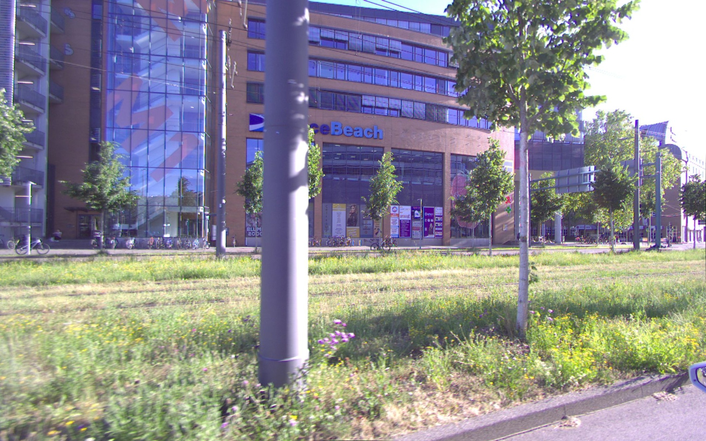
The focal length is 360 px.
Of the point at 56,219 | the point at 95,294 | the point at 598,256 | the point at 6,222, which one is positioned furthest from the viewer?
the point at 56,219

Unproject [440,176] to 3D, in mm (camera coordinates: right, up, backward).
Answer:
(9942, 5267, -42282)

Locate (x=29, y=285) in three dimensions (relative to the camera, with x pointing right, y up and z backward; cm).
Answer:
(-875, -161, -972)

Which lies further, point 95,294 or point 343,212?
point 343,212

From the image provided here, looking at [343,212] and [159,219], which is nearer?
[159,219]

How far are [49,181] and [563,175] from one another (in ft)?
158

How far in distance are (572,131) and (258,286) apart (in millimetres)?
8155

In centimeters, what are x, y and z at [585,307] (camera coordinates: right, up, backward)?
(433, -152, -681)

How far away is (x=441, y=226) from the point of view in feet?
138

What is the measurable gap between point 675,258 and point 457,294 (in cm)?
2110

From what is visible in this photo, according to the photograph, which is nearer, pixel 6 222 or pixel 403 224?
pixel 6 222

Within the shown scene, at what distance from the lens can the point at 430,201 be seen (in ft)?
137

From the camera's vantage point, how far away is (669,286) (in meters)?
8.72

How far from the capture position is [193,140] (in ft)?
104

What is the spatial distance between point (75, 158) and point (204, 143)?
11345 millimetres

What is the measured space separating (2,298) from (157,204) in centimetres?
2732

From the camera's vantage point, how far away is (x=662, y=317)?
214 inches

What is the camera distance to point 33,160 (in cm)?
3068

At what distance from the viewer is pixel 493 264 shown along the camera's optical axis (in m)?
16.4

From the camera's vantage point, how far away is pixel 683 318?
5060mm

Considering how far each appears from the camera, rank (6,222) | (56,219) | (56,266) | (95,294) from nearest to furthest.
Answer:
(95,294) → (56,266) → (6,222) → (56,219)

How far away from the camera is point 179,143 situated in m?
31.4

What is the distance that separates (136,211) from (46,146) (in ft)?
34.0
